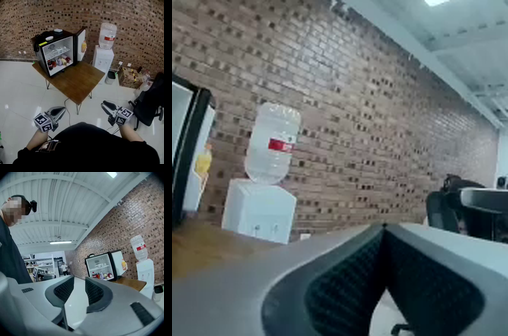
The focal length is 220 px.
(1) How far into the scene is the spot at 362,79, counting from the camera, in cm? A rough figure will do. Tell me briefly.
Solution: Around 196 cm.
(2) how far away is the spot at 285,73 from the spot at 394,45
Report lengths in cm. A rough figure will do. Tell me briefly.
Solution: 131 cm or so.
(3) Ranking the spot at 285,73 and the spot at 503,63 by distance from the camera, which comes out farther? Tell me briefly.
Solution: I think the spot at 503,63.
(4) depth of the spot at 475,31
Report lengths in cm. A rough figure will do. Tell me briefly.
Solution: Roughly 197 cm.
